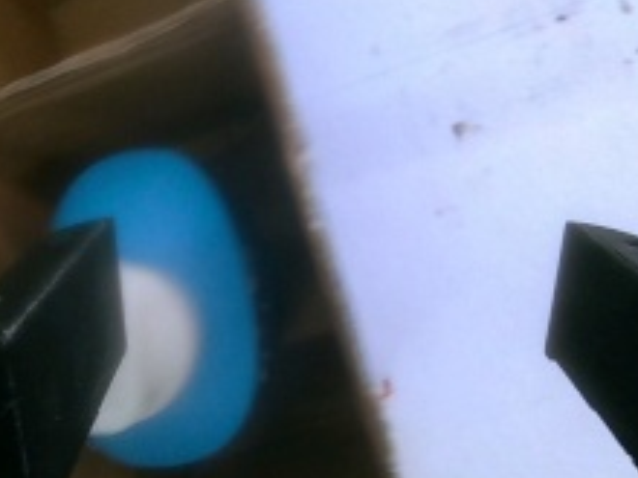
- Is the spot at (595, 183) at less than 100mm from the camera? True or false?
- False.
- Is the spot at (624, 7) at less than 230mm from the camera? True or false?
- False.
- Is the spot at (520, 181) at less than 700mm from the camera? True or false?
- True.
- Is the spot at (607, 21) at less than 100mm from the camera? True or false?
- False.
